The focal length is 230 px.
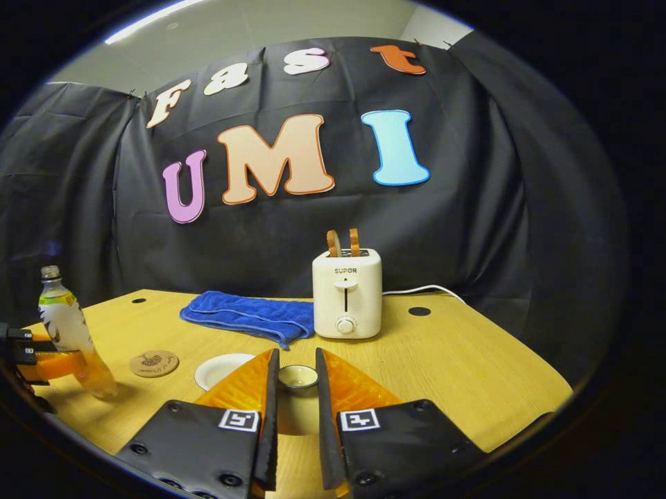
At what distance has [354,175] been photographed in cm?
64.5

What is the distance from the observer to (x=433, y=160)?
566 millimetres

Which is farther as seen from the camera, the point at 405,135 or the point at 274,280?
the point at 274,280

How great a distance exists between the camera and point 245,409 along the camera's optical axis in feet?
0.200

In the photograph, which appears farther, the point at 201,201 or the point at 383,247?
the point at 201,201

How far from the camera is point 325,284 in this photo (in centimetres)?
38.3

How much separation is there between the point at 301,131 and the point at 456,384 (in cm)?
82.9

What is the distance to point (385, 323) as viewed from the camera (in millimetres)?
457

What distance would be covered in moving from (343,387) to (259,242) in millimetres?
683

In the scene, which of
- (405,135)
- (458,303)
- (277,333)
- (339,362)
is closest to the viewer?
(339,362)

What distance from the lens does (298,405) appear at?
83mm

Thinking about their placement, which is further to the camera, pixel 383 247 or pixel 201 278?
pixel 201 278

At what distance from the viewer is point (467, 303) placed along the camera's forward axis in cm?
59.8

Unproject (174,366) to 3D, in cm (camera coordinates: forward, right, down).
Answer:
(23.7, -24.5, 21.6)

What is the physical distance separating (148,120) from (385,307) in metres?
1.520

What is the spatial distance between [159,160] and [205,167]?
0.346 meters

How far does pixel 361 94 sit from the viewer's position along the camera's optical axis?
1.987ft

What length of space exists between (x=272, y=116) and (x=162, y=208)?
2.144 ft

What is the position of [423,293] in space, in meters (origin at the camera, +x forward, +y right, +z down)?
(0.636, 0.285, 0.151)

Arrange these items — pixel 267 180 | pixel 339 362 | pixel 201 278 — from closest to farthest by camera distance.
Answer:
pixel 339 362
pixel 267 180
pixel 201 278

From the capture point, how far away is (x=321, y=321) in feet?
1.288

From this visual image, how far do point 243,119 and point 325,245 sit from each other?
634mm

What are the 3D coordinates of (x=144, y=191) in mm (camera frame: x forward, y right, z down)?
(730, -875, -330)
